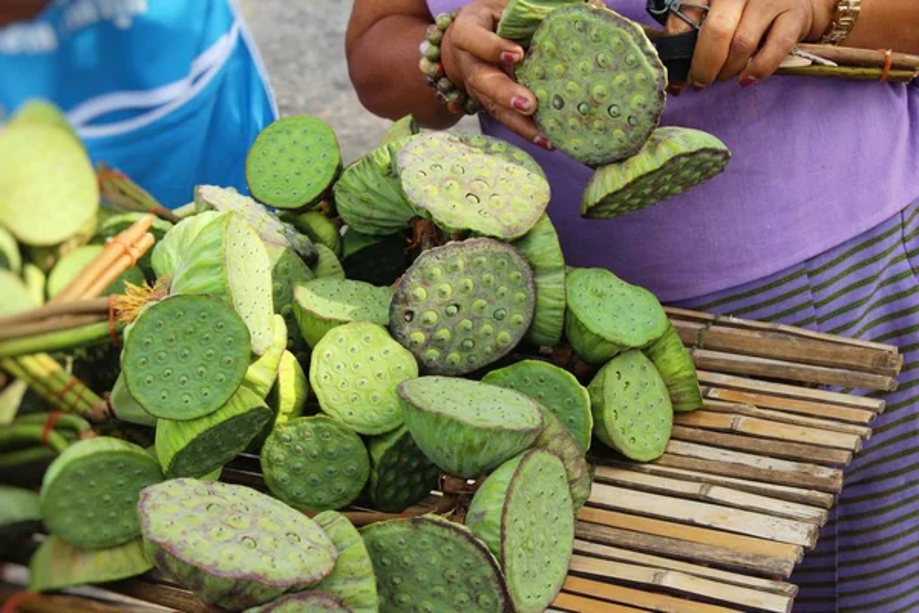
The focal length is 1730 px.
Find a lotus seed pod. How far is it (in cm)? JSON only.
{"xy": [232, 543], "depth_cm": 98.7}
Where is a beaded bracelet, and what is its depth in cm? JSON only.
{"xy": [437, 68], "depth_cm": 131.0}
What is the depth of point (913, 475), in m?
1.375
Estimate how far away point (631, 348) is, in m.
1.222
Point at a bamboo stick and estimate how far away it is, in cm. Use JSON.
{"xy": [708, 494], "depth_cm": 116.9}
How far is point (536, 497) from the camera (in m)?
1.079
